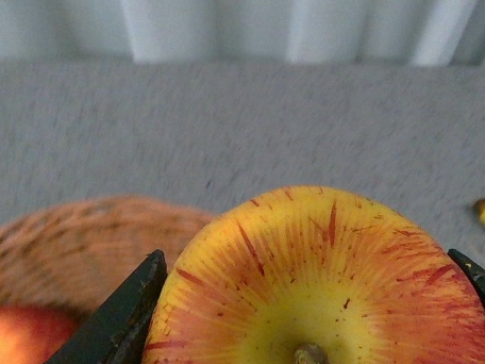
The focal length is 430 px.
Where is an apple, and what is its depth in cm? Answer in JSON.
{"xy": [318, 316], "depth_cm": 7.2}
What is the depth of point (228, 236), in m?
0.078
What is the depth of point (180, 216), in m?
0.201
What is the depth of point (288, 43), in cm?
38.1
